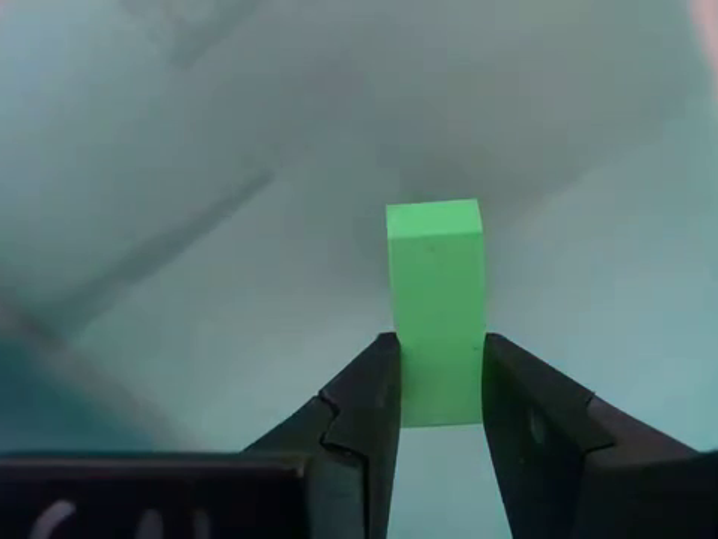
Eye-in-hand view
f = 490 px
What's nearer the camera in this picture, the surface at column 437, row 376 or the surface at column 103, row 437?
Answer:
The surface at column 437, row 376.
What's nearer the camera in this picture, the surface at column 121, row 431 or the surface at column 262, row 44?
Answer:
The surface at column 262, row 44.
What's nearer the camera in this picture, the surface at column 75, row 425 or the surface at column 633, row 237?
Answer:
The surface at column 633, row 237.
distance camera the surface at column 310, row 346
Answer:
0.135 metres.
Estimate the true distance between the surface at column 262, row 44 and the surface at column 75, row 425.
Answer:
0.120 metres.
